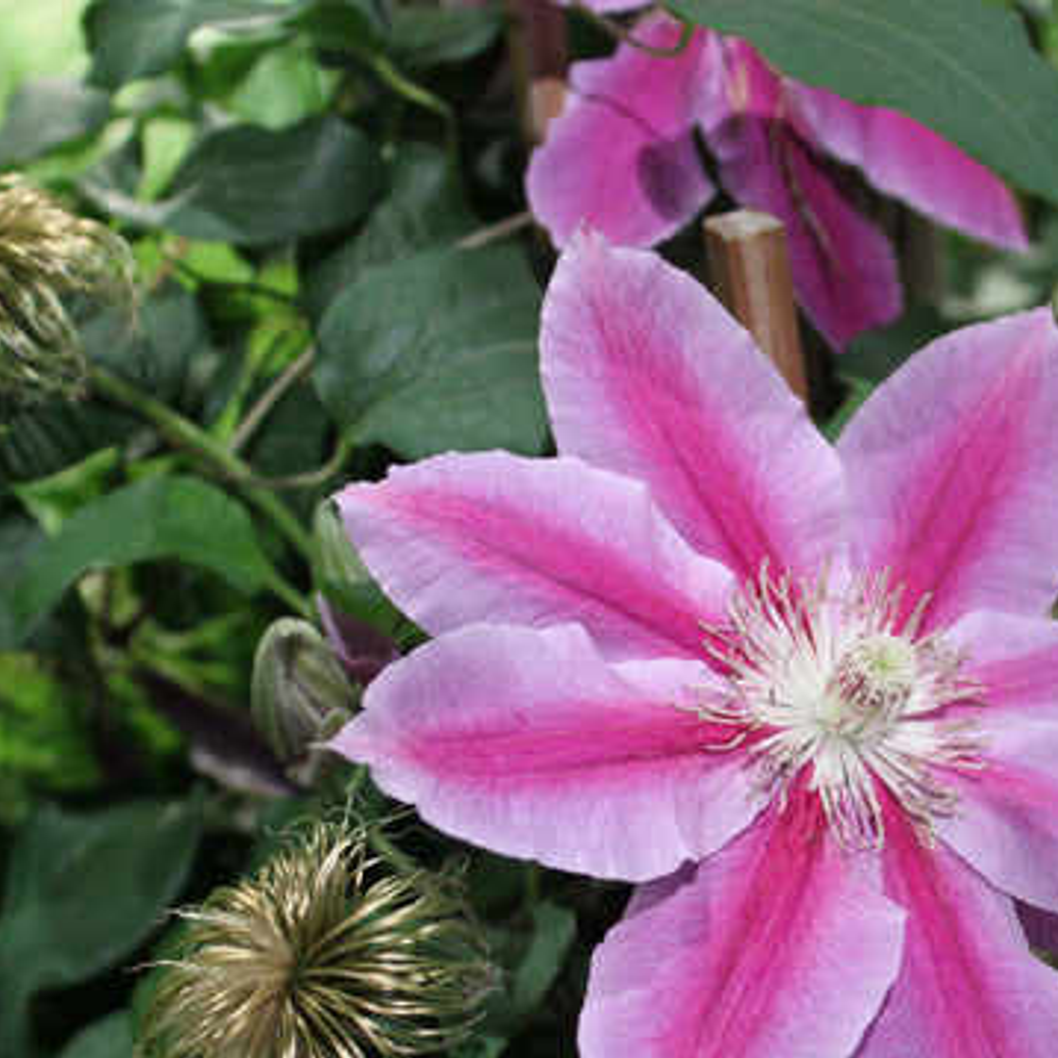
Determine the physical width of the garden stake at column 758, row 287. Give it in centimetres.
1.1 cm
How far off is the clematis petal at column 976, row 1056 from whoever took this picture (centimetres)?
37.0 cm
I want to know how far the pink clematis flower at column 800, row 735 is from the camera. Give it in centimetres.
38.9 cm
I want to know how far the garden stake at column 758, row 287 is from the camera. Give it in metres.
0.416 m
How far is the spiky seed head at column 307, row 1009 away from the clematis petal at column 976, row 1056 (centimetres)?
9.0 cm
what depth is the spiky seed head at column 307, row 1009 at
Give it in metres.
0.367 m
